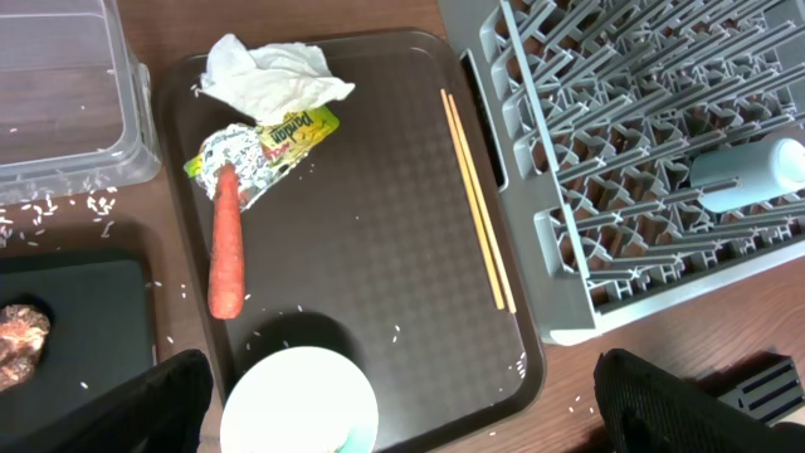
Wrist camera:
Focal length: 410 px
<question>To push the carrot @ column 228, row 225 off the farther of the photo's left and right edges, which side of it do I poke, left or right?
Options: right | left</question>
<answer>left</answer>
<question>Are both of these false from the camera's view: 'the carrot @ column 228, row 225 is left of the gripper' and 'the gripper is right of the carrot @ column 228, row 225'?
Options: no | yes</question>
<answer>no</answer>
